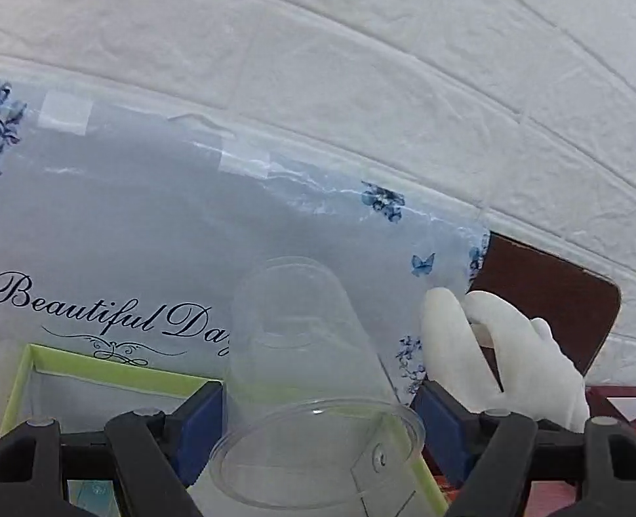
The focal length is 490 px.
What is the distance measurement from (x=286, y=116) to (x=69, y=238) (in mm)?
150

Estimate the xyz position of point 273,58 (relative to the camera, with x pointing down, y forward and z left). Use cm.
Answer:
(-12.0, 27.4, 2.7)

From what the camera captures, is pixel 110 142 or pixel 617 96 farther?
pixel 617 96

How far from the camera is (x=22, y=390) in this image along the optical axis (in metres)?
0.25

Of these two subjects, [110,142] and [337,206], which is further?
[337,206]

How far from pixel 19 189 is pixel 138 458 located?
22.4cm

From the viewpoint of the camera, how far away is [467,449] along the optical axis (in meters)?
0.10

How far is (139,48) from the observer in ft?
0.82

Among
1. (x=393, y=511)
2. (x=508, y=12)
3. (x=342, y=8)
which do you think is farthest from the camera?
(x=393, y=511)

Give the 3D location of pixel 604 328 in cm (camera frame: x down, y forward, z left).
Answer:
(7.0, 43.5, -29.4)

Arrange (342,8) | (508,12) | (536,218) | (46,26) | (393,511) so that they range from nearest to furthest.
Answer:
(46,26), (342,8), (508,12), (393,511), (536,218)

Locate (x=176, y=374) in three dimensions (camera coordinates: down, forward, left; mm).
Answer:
(78, 315, 96)

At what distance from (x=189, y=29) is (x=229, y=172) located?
0.09m

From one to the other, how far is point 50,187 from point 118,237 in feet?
0.17

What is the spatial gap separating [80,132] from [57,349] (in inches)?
5.73

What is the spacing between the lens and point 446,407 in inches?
4.73

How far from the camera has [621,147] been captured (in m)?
0.37

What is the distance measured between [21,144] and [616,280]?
53.1 cm

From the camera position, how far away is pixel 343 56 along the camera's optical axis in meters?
0.28

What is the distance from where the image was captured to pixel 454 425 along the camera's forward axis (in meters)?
0.11

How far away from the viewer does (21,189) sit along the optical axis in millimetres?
240

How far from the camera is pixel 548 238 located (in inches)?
15.36
